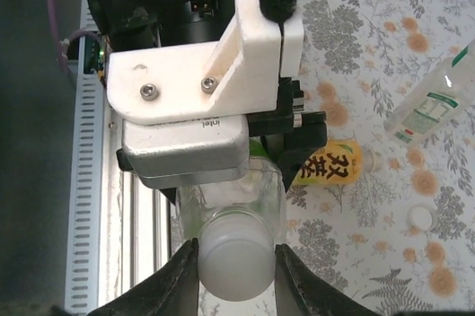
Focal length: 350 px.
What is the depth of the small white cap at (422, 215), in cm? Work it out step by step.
Actual span ~ 3.9 cm
Opposite edges: (422, 205), (422, 231)
Apparent span = 231 - 205 = 26 px
Distance from the camera = focal length * actual span / apparent span = 350 * 3.9 / 26 = 52.5 cm
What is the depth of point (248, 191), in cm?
16.0
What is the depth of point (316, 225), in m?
0.497
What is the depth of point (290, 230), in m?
0.491
